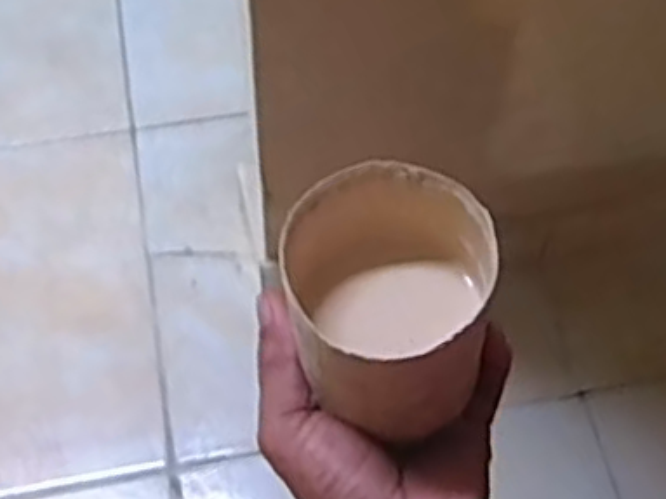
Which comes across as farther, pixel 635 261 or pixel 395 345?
pixel 635 261

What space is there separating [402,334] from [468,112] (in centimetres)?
44.6

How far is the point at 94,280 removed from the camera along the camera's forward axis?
1.03m

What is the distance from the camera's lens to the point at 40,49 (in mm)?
1178

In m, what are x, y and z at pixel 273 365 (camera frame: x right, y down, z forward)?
(-0.026, 0.052, 0.449)

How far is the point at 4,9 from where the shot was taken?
3.974 ft

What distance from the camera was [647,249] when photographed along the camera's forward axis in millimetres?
1058

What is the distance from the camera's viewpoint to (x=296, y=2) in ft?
2.20

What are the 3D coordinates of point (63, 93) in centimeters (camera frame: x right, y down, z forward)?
(-30.7, -17.9, 114.8)

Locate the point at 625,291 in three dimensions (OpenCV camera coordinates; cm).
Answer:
(31.4, 4.5, 105.4)

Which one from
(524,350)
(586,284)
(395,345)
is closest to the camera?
(395,345)

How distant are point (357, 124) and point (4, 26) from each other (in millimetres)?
584

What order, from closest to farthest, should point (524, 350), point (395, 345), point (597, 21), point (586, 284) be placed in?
point (395, 345) → point (597, 21) → point (524, 350) → point (586, 284)

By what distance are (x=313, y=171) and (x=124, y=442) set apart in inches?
13.04

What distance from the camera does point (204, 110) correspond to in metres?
1.13

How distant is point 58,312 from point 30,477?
16.7 cm

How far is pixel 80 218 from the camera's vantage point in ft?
3.53

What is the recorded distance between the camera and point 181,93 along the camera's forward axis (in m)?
1.14

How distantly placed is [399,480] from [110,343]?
61.4 centimetres

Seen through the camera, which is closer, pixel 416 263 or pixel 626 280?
pixel 416 263

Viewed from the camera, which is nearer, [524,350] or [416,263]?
[416,263]

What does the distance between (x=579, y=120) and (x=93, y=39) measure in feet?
2.01

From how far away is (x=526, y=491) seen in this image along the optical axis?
34.72 inches
